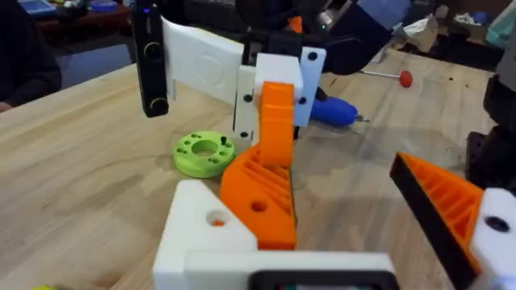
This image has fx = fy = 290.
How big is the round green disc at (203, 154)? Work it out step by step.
Real span ≈ 8.6 cm
Endpoints: (172, 154), (235, 154)
Apparent span = 235 - 172 = 63 px
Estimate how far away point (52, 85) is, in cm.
102.1
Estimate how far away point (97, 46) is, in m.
1.447
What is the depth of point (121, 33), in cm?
154.2
